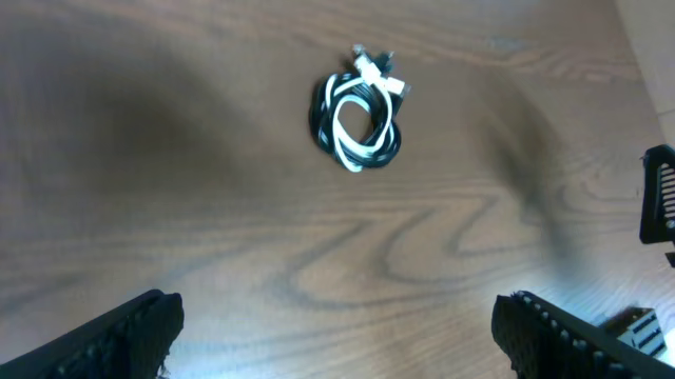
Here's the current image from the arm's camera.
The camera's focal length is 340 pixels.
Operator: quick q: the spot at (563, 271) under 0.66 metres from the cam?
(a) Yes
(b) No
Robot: (a)
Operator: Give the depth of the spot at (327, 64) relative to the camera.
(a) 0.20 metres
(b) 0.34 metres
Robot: (b)
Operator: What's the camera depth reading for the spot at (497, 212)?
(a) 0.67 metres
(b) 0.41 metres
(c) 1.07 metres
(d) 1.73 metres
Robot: (b)
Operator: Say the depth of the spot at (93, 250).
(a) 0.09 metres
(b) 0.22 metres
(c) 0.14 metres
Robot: (b)
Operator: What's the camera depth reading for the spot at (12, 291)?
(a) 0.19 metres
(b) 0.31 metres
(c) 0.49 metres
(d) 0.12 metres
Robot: (a)
